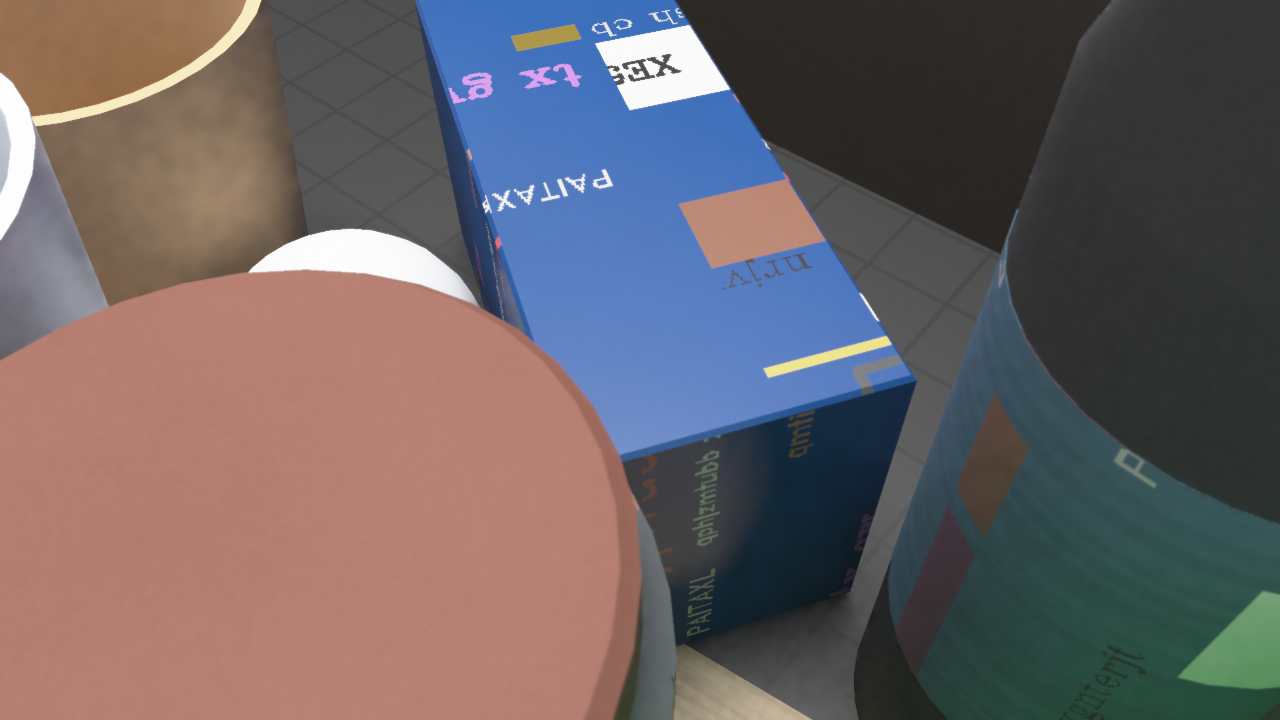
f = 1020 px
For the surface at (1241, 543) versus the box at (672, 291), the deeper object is the box at (672, 291).
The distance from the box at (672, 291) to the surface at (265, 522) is 3.4 inches.
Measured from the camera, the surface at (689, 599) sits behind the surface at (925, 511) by 1.8 inches.
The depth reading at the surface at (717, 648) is 8.2 inches.
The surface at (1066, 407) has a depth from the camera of 4.1 inches.
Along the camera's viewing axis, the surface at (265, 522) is 3.9 inches out.
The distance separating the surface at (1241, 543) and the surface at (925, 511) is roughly 2.1 inches.
